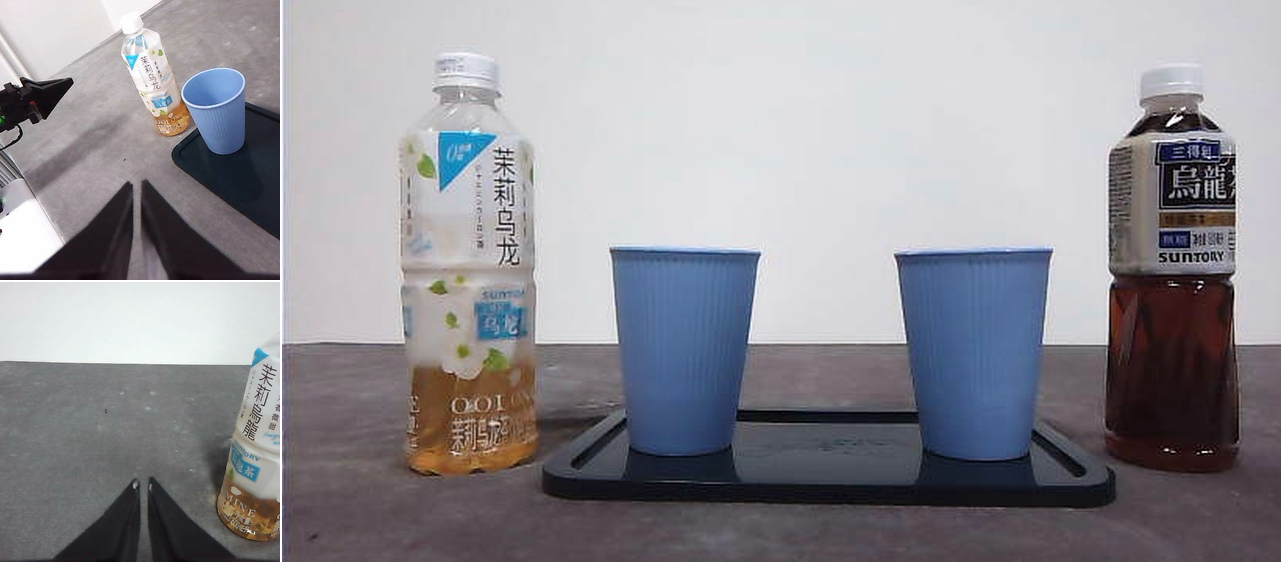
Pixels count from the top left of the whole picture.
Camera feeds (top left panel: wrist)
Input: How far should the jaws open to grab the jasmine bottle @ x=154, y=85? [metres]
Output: About 0.057 metres, judging by the image.
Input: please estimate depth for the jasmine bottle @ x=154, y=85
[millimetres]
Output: That's 434 millimetres.
